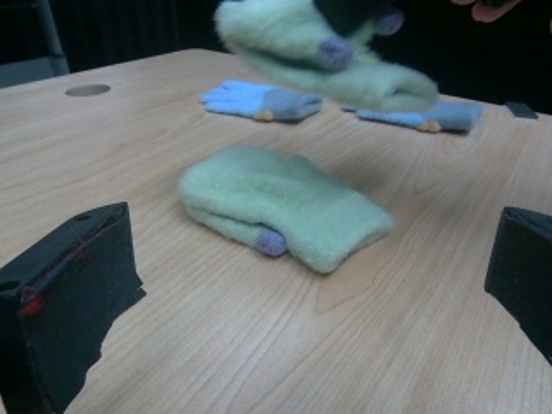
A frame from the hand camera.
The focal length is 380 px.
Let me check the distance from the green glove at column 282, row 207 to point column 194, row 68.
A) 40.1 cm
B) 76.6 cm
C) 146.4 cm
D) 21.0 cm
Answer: A
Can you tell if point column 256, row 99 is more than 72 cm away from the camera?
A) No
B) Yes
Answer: A
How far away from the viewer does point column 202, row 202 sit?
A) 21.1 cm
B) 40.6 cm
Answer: A
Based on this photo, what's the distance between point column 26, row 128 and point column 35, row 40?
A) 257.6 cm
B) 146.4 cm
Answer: B
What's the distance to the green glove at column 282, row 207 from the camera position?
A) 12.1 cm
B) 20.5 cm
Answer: B
